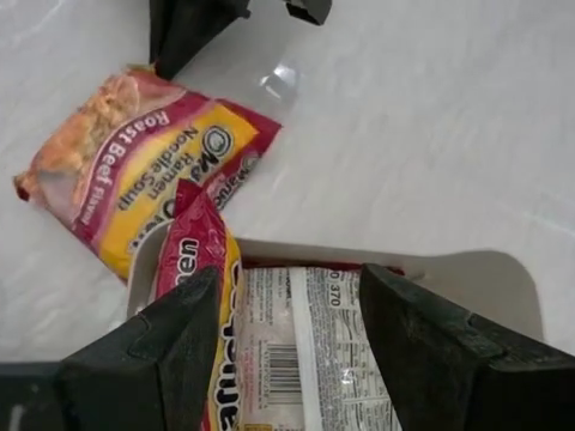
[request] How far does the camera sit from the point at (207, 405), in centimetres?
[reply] 13.5 cm, roughly.
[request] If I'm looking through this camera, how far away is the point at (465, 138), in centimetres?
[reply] I'd estimate 31.7 cm.
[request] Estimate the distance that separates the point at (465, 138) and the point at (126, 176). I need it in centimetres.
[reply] It comes to 25.6 cm.
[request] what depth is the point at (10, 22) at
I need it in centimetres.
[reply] Maybe 26.7 cm.
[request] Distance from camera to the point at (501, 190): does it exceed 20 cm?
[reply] yes
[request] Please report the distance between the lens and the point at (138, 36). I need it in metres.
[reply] The depth is 0.285 m.
